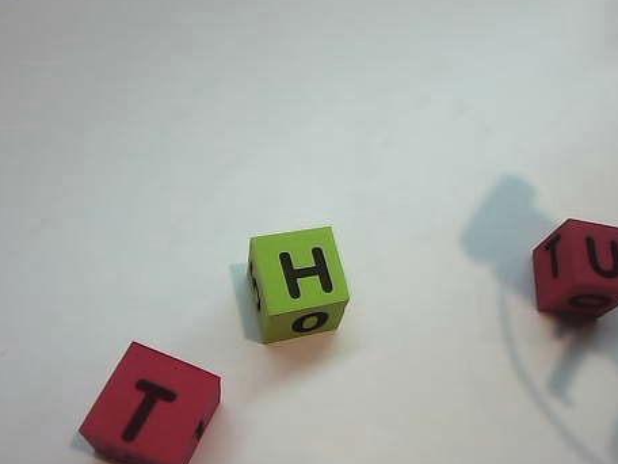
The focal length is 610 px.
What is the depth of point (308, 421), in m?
0.38
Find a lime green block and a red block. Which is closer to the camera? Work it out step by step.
Lime green block: pixel (298, 286), depth ≈ 36.2 cm
Red block: pixel (151, 414), depth ≈ 31.1 cm
Comparison: 31.1 < 36.2
Answer: red block
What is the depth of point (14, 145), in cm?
40.8
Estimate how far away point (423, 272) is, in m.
0.45
